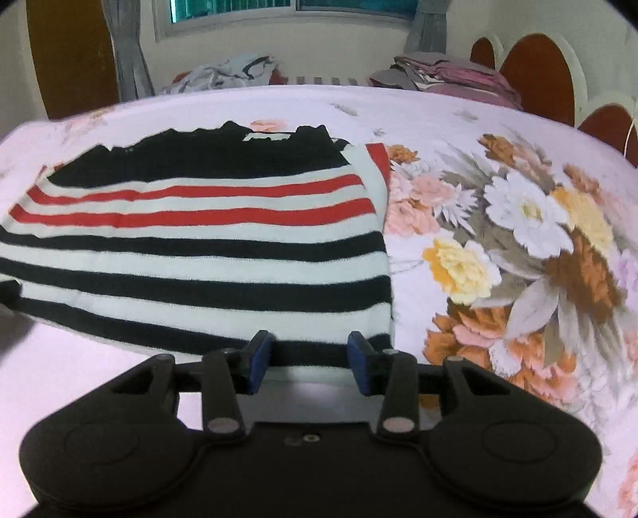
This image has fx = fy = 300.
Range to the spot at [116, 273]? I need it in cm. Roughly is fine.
From where the picture was taken, the spot at [116, 273] is about 19 cm away.

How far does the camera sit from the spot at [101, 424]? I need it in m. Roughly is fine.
Relative to the camera, the spot at [101, 424] sits at a depth of 0.05 m.

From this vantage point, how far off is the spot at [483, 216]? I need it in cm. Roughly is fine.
From the lens, the spot at [483, 216] is about 25 cm away.

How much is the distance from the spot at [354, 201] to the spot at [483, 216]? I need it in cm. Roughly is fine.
The straight-line distance between the spot at [354, 201] and the spot at [483, 216] is 14 cm.

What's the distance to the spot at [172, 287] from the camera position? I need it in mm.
The spot at [172, 287] appears at a camera distance of 183 mm.

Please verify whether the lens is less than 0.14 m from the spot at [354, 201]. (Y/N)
N.

